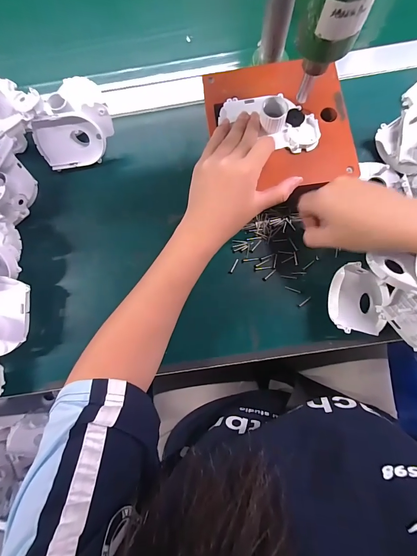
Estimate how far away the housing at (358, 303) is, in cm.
33.2
